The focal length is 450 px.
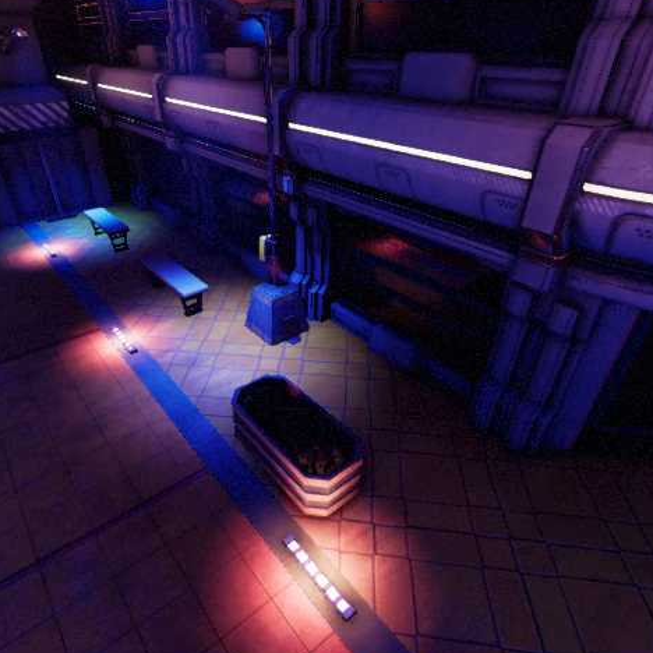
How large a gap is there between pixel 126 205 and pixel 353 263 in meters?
11.7

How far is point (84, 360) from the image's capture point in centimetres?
877

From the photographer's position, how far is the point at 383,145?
6.40 m

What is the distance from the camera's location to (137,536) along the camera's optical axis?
5692 mm

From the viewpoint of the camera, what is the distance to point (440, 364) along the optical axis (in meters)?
8.43

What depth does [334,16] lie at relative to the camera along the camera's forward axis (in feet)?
24.2

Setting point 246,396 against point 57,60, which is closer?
point 246,396

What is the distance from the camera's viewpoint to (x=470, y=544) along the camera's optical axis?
5938mm

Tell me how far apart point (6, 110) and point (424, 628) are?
18030 millimetres

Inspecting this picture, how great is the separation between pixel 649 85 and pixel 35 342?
35.5 feet

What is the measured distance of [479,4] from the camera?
6080 mm

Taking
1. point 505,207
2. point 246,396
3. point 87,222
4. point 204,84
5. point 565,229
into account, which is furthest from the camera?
point 87,222

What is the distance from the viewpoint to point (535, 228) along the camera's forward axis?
5.10m

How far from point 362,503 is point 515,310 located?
3.45 m

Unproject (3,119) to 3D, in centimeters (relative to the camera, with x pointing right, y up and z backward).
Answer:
(-1070, 685, -1399)

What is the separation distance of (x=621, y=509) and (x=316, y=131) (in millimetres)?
7133

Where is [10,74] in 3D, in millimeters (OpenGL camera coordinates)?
(-10324, 8206, -13861)

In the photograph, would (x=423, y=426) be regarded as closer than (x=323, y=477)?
No

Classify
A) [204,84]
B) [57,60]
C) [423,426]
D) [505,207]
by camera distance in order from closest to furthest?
1. [505,207]
2. [423,426]
3. [204,84]
4. [57,60]

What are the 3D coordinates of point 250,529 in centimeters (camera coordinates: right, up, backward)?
(-104, -275, -589)

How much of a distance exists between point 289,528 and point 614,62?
21.1ft

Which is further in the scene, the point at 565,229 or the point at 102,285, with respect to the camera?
the point at 102,285

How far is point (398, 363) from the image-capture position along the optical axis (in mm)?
8990
